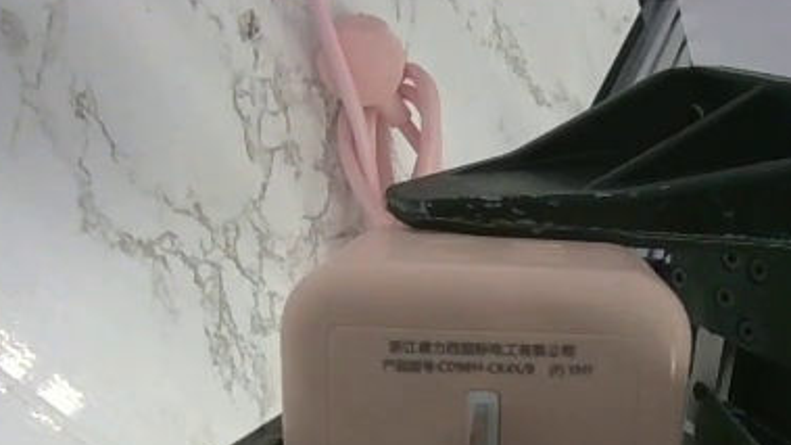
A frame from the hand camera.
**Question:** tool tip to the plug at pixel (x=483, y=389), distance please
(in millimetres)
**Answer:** 40 mm.

